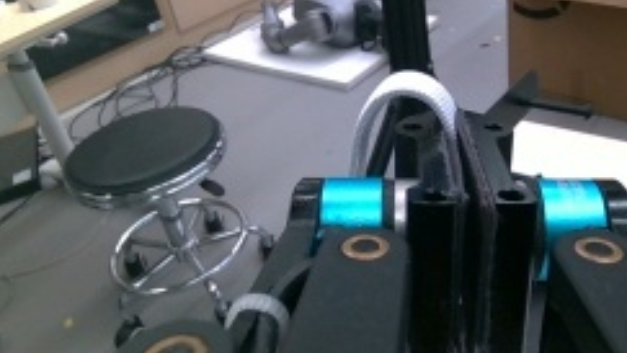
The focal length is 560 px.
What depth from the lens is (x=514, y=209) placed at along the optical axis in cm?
7.7

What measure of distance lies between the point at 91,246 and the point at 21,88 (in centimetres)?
49.2

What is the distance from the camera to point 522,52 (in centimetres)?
177.5

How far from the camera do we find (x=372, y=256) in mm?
70

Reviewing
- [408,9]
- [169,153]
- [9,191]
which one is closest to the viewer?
[169,153]

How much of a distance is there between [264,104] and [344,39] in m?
0.478

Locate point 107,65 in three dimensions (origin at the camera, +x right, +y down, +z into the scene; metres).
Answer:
(-0.882, -0.488, 2.550)

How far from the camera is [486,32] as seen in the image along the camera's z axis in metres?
2.442

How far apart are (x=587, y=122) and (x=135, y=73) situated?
195.8 centimetres

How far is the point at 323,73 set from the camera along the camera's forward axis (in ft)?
7.484

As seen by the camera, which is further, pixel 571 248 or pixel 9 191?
pixel 9 191

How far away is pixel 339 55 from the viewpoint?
2389mm

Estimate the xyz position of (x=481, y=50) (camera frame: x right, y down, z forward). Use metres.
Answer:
(0.721, -0.543, 2.304)

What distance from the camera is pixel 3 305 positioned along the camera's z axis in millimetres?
1551

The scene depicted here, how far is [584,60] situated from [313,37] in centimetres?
115.8

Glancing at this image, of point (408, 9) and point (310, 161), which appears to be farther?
point (310, 161)

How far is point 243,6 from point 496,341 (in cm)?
309.5

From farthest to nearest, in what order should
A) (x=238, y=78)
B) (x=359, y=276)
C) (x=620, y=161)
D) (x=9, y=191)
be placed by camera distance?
(x=238, y=78) → (x=9, y=191) → (x=620, y=161) → (x=359, y=276)

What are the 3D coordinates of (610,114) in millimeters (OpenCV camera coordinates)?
(941, -194, 1655)

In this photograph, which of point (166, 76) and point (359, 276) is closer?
point (359, 276)

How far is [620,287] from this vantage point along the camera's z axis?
0.061m

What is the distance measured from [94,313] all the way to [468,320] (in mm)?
1503

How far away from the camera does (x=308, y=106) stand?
2.134m
